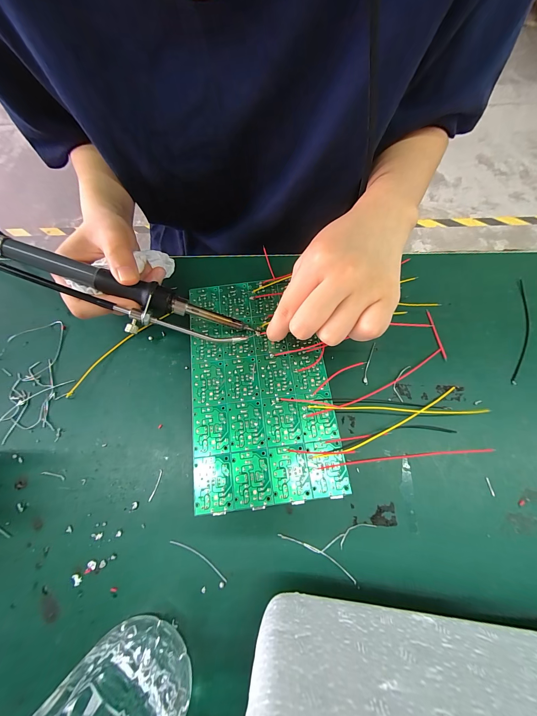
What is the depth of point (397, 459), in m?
0.186
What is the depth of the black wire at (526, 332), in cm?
22.6
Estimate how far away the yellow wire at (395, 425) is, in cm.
19.5
